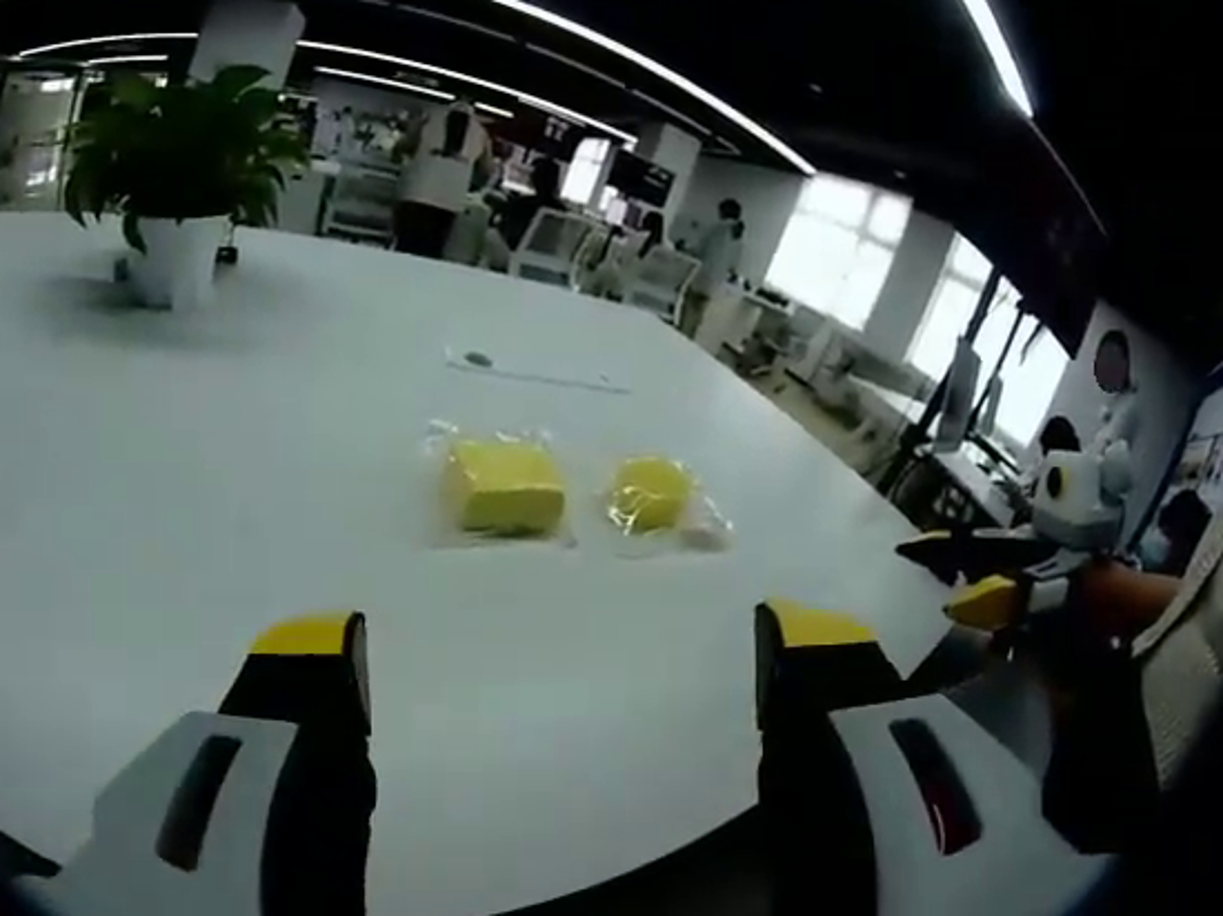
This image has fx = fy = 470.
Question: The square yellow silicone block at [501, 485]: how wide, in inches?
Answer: approximately 3.8in

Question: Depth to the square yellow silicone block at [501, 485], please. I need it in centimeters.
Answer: approximately 35.8cm

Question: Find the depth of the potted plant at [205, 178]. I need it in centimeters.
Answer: approximately 39.9cm

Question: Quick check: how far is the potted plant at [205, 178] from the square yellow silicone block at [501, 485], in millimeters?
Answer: approximately 506mm

